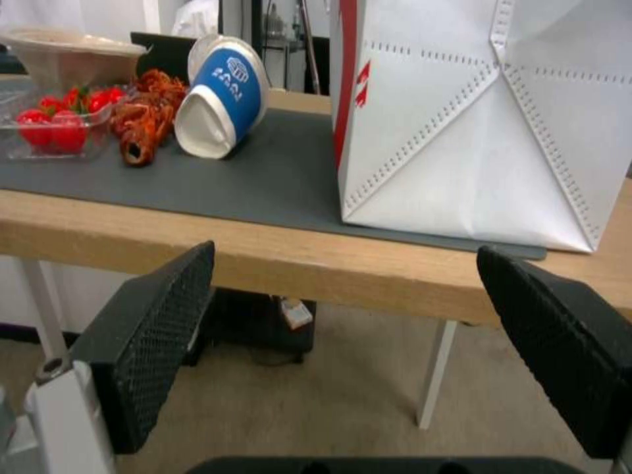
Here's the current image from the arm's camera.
Taking the white takeout bag located at (474, 119) as the reference, how far behind it is the tipped blue-and-white paper cup located at (221, 95) in depth in mm? A rough figure will do.
Answer: Around 110 mm.
Camera distance of pixel (591, 182) in mm? A rough figure will do.
Answer: Around 224 mm.
Range to pixel (415, 412) in mm? A rough figure will do.
Answer: Around 1058 mm.
Work out how far the white takeout bag located at (474, 119) is from pixel (415, 412). [mm] A rough figure will do.
Answer: Around 1001 mm.
Estimate the true distance between the tipped blue-and-white paper cup located at (221, 95) and pixel (195, 125). [mm] A rough figure will do.
Answer: Around 35 mm.
Is pixel (195, 125) further away from the camera than pixel (454, 135)?
Answer: Yes.
Does pixel (101, 338) or pixel (164, 430) sit farther from the camera?
Answer: Pixel (164, 430).
Depth to pixel (466, 265), please. [mm] A rough figure will do.
Answer: Around 212 mm.
